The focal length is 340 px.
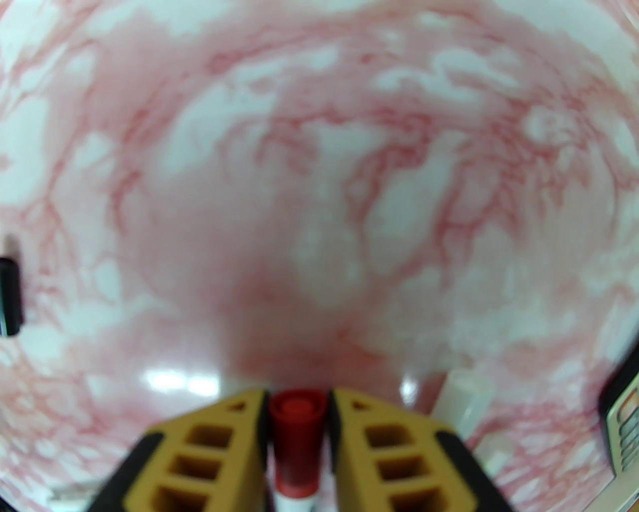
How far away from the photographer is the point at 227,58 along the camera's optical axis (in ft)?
0.271

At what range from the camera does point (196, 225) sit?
0.291 feet

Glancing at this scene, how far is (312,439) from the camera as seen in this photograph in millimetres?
81

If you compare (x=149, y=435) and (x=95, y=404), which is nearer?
(x=149, y=435)

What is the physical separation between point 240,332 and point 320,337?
0.074 feet

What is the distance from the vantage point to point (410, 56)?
0.260ft

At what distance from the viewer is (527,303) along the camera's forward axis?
0.280 feet

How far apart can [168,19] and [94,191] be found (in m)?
0.060

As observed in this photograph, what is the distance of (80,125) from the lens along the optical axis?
0.287ft

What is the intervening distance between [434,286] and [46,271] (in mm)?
131

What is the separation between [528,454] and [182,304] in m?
0.155

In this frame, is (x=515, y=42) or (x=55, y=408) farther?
(x=55, y=408)

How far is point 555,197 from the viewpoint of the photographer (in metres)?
0.081

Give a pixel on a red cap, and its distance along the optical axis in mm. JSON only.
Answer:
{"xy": [294, 440], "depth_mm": 80}

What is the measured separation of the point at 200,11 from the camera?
0.081 m

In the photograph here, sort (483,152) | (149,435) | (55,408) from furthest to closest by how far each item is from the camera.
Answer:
(55,408) > (483,152) > (149,435)

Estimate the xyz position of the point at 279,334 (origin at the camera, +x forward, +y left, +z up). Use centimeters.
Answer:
(9.1, 0.6, -2.6)

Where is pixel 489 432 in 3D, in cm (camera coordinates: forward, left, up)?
(9.2, -7.1, -7.1)
